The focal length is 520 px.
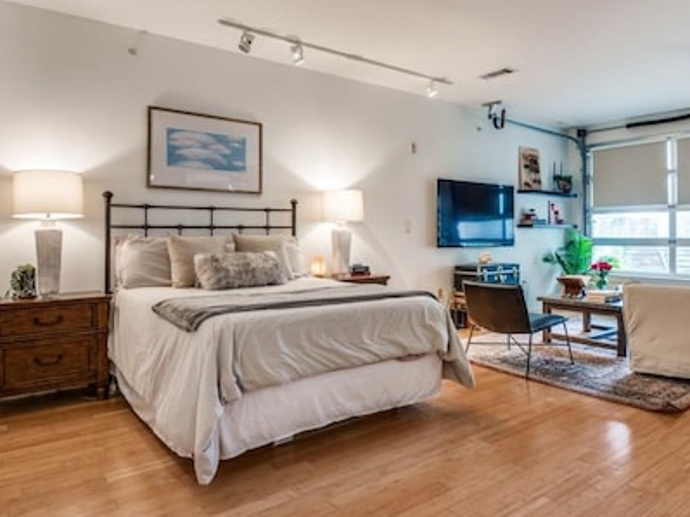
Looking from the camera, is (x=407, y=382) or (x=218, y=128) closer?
(x=407, y=382)

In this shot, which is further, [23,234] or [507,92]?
[507,92]

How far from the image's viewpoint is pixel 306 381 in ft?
9.13

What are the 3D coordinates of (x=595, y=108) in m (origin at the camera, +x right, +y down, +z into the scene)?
(3.22, -1.93, 6.22)

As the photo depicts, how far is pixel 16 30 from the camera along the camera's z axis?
12.5 ft

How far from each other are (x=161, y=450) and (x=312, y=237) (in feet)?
8.43

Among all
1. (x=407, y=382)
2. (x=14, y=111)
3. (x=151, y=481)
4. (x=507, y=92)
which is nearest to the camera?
(x=151, y=481)

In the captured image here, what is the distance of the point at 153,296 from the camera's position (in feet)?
11.2

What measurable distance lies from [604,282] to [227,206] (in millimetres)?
3681

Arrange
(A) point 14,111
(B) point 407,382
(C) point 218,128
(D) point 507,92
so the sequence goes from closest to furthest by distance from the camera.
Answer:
1. (B) point 407,382
2. (A) point 14,111
3. (C) point 218,128
4. (D) point 507,92

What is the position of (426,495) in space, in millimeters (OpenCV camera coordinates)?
(362, 1013, 2258)

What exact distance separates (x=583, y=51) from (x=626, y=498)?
3674 mm

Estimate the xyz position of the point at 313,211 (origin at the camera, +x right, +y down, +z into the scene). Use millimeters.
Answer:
(-269, -458, 5105)

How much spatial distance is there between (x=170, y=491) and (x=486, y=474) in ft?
4.63

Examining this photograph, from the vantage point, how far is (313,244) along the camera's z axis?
512 centimetres

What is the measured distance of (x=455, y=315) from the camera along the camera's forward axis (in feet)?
19.8

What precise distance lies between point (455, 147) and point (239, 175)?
2.79m

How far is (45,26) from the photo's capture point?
12.7ft

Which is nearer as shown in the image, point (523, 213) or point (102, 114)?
point (102, 114)

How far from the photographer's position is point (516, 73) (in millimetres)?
4924

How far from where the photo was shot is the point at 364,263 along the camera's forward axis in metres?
5.48

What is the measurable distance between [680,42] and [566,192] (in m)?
3.55

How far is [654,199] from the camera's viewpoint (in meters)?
6.52
